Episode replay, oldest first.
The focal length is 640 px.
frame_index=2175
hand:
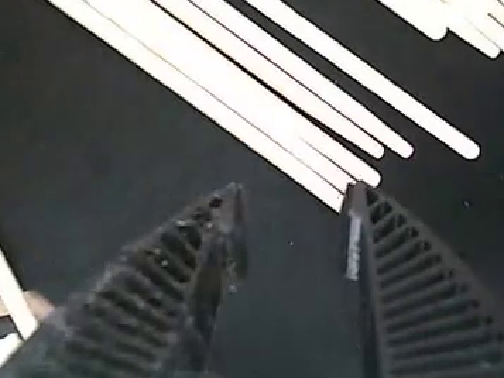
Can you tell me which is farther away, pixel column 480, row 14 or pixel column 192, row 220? pixel column 480, row 14
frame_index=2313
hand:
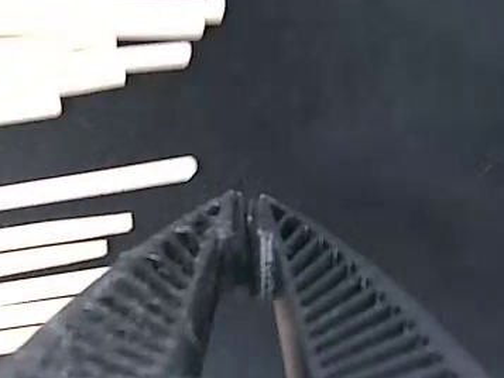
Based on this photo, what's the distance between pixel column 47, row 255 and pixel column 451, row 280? 11.6 centimeters
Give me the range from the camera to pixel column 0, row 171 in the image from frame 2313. 17.8 centimeters
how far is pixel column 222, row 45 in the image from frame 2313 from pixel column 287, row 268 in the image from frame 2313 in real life 10.0 centimeters
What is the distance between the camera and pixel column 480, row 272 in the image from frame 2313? 19.6 centimeters
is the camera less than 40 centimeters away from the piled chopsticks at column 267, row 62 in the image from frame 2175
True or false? true
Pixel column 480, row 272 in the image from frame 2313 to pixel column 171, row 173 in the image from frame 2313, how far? 9.8 centimeters
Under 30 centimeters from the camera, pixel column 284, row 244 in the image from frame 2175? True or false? true
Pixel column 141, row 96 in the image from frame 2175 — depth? 19.3 centimeters
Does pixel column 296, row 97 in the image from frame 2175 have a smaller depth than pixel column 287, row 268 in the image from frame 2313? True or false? false
